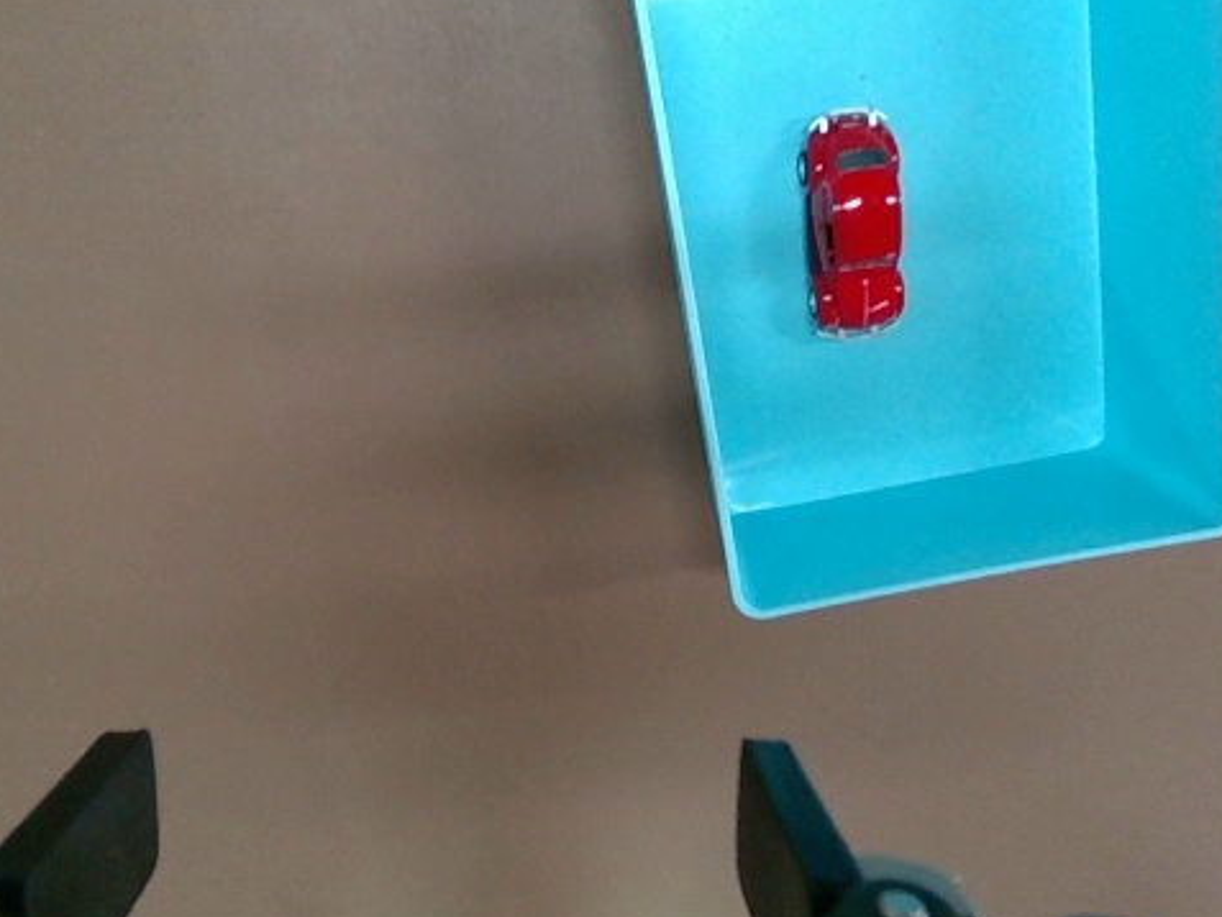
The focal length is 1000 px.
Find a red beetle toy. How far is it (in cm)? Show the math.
Position in the image: (849, 157)
Opposite edges: (849, 111), (853, 334)
Apparent size = sqrt((853 - 849)^2 + (334 - 111)^2) = 223 px
Physical size ≈ 11.1 cm
Distance from the camera = focal length * physical size / apparent size = 1000 * 11.1 / 223 = 49.8 cm
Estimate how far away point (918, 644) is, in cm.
58.8
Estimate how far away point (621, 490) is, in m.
0.563
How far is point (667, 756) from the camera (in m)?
0.612
